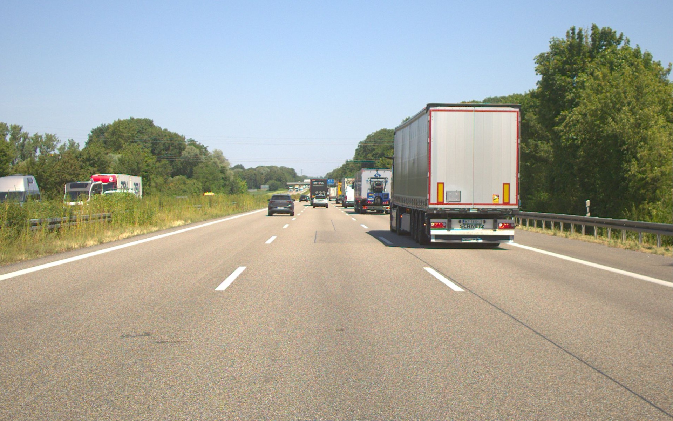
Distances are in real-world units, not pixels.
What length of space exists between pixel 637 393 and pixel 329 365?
2.73m

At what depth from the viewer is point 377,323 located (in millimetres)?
14087

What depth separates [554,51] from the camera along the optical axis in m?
62.1

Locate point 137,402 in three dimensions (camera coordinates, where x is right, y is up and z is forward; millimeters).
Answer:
(-1423, -1412, 8710)

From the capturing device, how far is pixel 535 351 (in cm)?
1173

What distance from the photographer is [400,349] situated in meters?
11.7

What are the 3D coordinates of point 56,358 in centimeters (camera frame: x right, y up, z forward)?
(-255, -139, 1103)

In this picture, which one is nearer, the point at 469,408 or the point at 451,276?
the point at 469,408

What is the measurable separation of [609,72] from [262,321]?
137 feet

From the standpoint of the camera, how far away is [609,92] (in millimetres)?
53173

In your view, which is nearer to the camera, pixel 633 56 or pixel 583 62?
pixel 633 56

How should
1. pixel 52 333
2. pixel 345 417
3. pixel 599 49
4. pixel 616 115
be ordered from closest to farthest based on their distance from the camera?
1. pixel 345 417
2. pixel 52 333
3. pixel 616 115
4. pixel 599 49

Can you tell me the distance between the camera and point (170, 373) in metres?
10.1

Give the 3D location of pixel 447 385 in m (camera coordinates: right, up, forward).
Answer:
(0.91, -1.43, 9.67)

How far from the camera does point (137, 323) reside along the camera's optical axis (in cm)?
1380

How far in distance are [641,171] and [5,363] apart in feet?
131

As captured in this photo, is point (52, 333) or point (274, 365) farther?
point (52, 333)

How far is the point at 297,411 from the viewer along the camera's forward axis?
330 inches

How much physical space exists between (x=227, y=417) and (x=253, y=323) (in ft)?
18.8

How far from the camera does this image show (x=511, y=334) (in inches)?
512

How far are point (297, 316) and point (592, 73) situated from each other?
46.5m

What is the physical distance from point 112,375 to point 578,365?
4.08m

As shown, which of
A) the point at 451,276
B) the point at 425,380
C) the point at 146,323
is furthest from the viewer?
the point at 451,276
